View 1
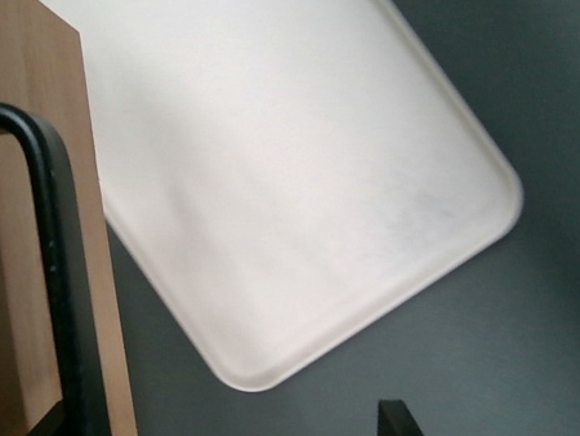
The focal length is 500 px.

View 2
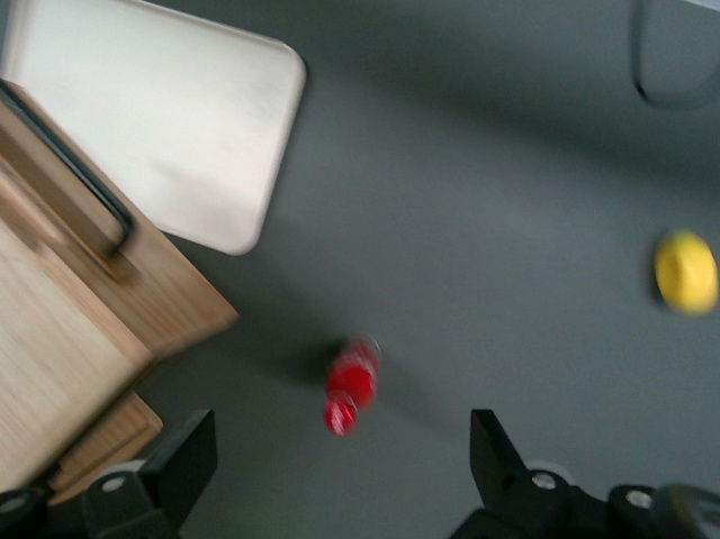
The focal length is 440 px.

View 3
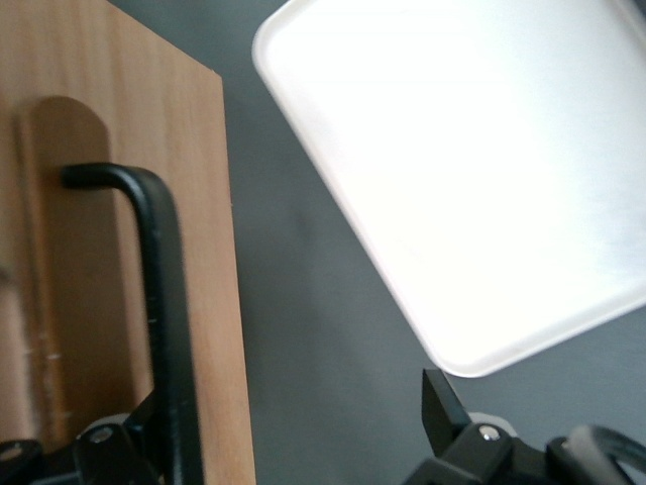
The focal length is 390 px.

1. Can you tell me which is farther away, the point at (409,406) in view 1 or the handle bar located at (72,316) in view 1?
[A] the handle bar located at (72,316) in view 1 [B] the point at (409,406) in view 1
[B] the point at (409,406) in view 1
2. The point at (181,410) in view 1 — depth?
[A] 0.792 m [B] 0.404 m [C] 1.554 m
[B] 0.404 m
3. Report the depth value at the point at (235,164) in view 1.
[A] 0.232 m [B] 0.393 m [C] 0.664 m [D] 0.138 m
[B] 0.393 m
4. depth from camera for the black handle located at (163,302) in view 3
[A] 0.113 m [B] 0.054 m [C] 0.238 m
[A] 0.113 m
